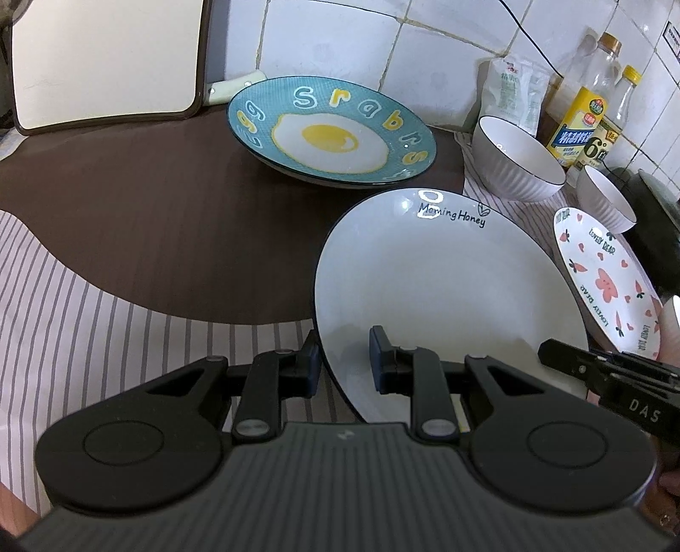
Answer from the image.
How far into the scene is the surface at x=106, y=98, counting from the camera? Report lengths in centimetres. approx. 23.3 cm
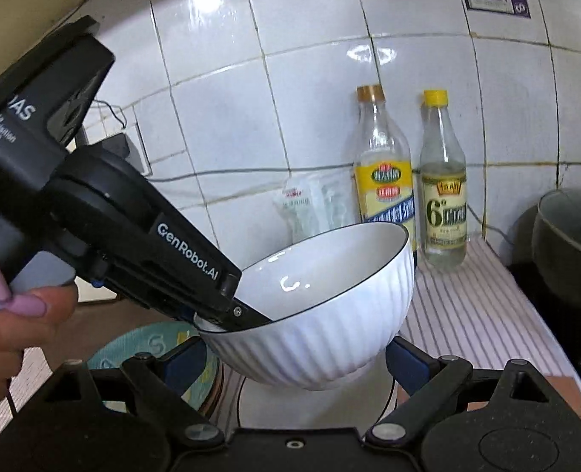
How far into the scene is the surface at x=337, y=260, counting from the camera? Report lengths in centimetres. approx. 19.7 cm
